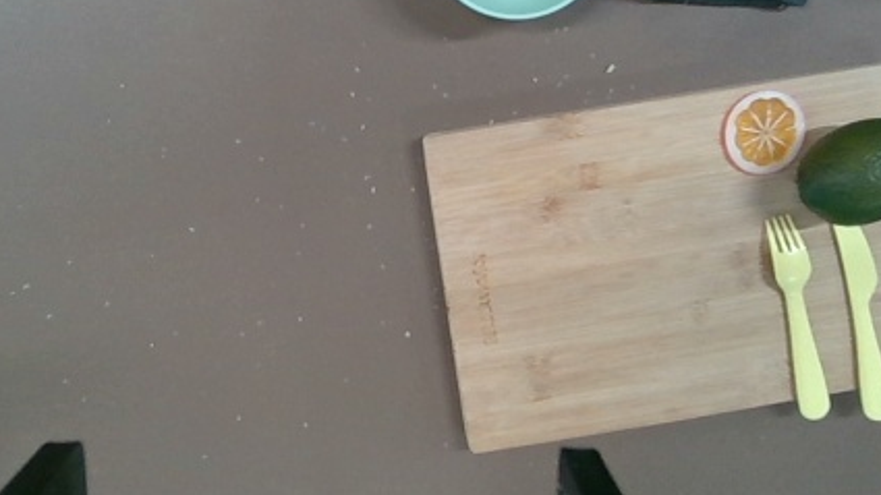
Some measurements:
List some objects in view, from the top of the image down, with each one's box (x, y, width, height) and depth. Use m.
- orange slice: [723, 91, 83, 83]; 0.544 m
- yellow fork: [765, 215, 66, 205]; 0.554 m

